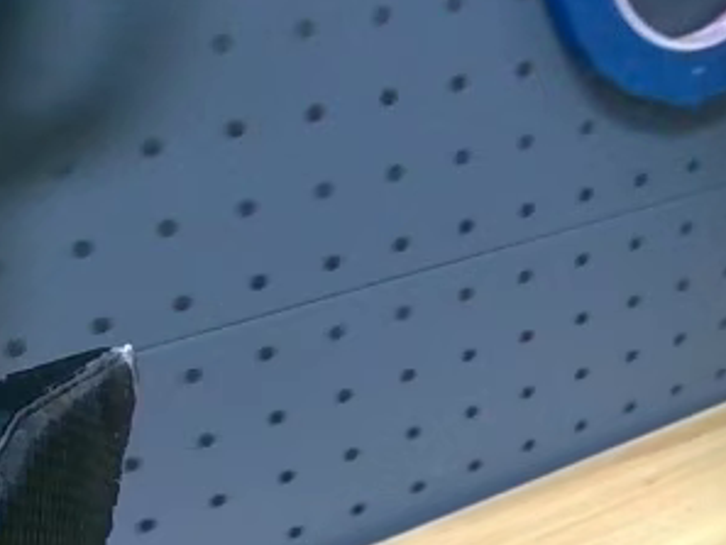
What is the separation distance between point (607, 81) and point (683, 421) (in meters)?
0.158

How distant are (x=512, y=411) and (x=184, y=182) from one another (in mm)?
162

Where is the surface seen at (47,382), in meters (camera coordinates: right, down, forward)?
(-0.029, 0.010, 0.090)

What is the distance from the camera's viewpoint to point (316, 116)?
29.3cm

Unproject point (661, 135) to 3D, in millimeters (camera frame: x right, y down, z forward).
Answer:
(109, -50, 353)

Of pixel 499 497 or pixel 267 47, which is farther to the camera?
pixel 499 497

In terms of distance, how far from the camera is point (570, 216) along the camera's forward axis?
1.145 feet

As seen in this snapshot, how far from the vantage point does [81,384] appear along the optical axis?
0.092 meters

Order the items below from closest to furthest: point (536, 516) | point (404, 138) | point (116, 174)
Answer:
point (116, 174)
point (404, 138)
point (536, 516)

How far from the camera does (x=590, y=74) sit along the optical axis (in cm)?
32.9

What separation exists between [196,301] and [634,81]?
159 millimetres

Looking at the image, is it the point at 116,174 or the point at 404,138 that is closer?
the point at 116,174

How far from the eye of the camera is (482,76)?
1.025ft

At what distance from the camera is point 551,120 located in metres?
0.330

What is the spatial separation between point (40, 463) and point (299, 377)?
0.808 feet

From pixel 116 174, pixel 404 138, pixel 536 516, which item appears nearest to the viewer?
pixel 116 174

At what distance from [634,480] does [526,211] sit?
0.392ft

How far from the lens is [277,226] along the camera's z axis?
0.986ft

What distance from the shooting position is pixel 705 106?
35.7 cm

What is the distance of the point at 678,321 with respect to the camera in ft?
1.285

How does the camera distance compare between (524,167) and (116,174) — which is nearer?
(116,174)

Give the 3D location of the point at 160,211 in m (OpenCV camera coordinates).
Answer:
(-0.060, -0.018, 0.282)

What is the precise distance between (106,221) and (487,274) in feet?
0.444
